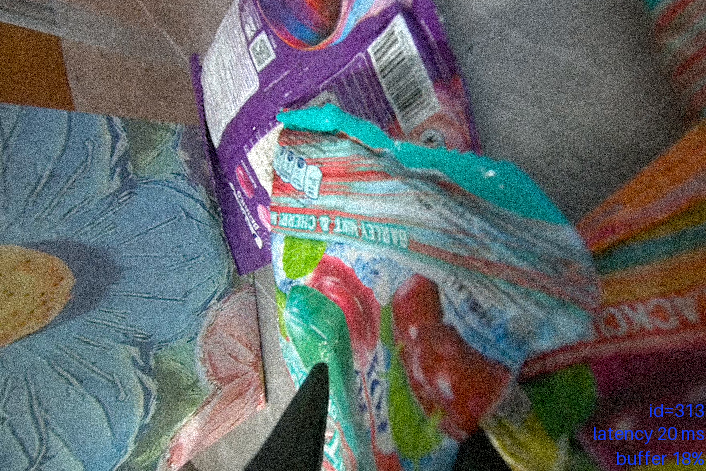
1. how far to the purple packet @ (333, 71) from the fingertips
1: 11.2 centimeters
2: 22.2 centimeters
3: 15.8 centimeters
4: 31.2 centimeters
1
